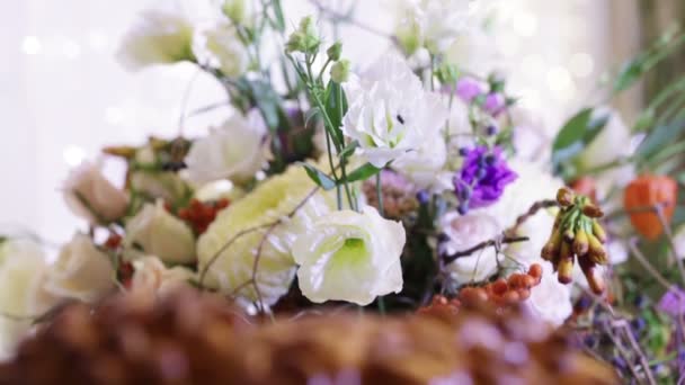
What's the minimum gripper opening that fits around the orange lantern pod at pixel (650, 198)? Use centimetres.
My estimate is 4.2 centimetres.
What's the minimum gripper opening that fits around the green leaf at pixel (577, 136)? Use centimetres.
Around 2.4 centimetres, I'd say.
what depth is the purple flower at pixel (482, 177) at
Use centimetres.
Its depth is about 75.3 centimetres.
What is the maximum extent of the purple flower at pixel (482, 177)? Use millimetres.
I make the purple flower at pixel (482, 177) about 44 millimetres.
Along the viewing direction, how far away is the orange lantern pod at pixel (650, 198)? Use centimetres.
The depth is 91.7 centimetres.
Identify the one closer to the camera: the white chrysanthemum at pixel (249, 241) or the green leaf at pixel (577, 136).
Looks like the white chrysanthemum.
